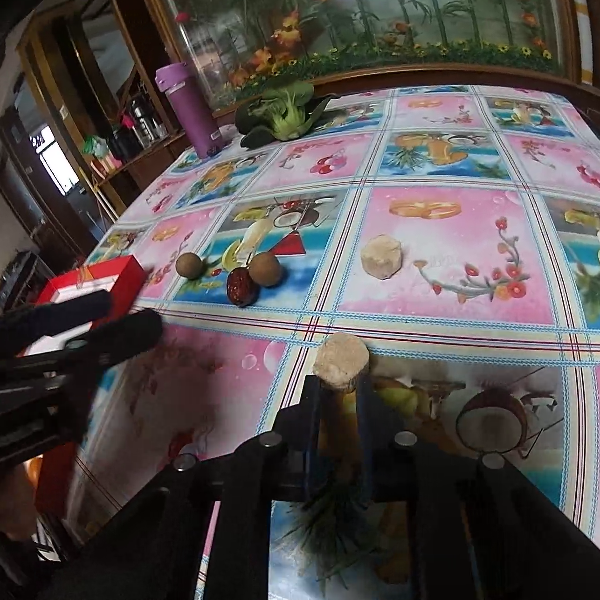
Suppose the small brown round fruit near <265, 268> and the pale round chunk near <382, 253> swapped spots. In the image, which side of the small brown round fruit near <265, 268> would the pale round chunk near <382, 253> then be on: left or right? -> Left
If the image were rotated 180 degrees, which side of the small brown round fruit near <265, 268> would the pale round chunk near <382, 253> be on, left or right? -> Left
